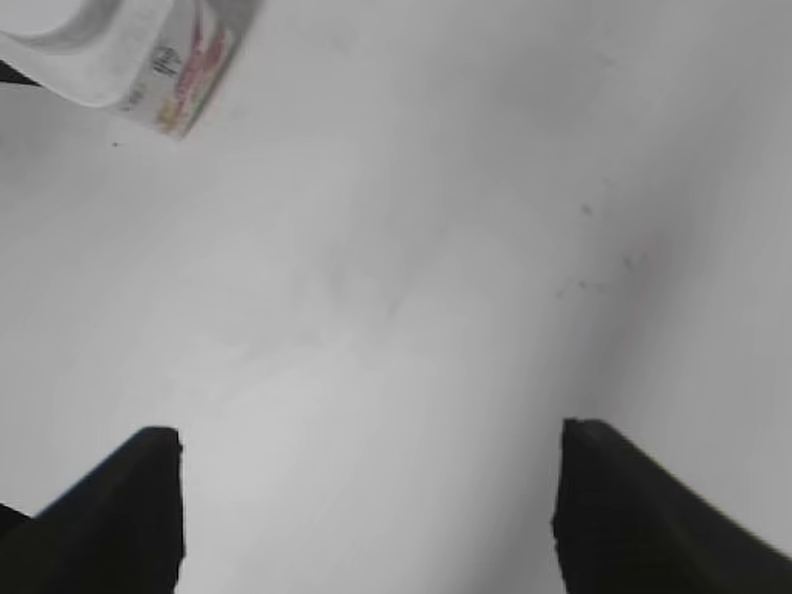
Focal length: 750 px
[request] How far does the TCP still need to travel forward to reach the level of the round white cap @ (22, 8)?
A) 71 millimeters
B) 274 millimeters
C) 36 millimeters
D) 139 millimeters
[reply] D
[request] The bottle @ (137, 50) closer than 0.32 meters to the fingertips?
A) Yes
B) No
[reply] A
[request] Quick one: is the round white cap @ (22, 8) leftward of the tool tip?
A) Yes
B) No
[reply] A
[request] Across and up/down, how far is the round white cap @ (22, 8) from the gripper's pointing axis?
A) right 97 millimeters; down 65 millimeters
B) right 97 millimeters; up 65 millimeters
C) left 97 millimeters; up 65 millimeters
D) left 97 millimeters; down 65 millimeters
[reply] C
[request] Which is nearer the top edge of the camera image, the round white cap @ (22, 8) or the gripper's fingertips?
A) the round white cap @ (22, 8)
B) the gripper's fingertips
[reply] A
